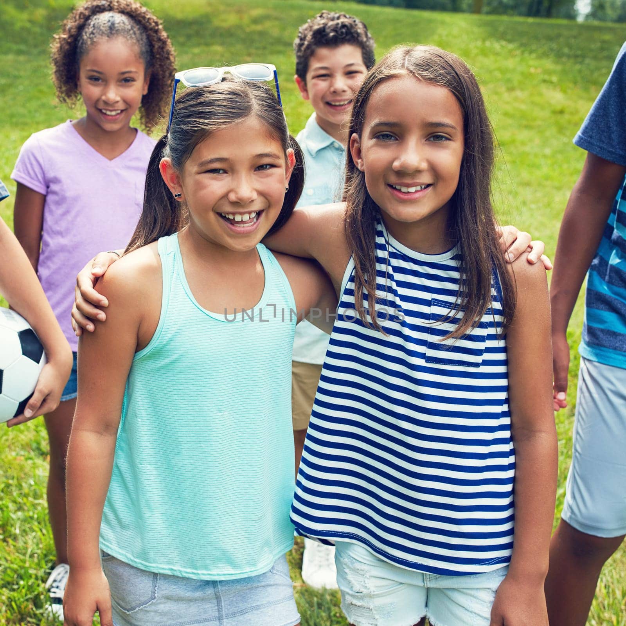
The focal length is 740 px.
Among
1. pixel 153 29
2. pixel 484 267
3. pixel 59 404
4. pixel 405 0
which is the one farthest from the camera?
pixel 405 0

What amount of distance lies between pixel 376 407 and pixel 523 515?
461 millimetres

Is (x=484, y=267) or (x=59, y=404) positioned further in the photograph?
(x=59, y=404)

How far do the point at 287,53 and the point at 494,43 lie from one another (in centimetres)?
473

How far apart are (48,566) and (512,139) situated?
9.99 meters

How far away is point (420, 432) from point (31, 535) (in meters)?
2.08

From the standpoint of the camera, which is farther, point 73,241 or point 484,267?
point 73,241

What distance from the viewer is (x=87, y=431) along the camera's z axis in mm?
1825

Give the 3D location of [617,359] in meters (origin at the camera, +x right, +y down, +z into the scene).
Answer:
(0.93, 0.14, 2.25)

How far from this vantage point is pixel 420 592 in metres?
2.00

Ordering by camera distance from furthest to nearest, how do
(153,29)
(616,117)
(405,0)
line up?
(405,0)
(153,29)
(616,117)

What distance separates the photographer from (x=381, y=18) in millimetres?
18406

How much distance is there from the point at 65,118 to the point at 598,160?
9.36m

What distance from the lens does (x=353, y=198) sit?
2.02m

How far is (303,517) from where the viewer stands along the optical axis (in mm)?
1977

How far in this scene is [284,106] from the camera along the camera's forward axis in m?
11.6

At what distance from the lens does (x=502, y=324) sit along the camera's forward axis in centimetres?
186

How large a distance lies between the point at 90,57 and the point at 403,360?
200 cm

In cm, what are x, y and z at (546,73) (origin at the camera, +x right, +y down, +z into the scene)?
(456, -467, 1442)

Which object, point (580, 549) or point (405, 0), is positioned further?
point (405, 0)

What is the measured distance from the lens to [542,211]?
27.9 feet

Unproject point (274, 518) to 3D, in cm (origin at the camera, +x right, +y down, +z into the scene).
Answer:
(-10, 55, 199)

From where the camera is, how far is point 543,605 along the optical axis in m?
1.91
